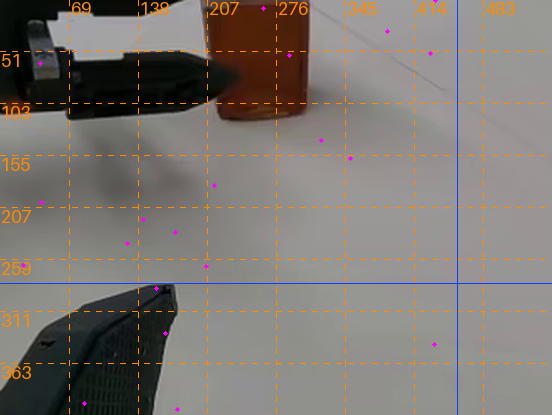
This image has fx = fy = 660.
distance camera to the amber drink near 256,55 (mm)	349
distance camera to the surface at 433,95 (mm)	388
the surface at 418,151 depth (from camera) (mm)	341
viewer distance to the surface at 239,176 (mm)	329
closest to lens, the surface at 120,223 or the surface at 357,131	surface at 120,223
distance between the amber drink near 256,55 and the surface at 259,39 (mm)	9
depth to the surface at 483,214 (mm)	297
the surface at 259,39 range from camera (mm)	343
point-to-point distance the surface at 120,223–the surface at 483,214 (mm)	165
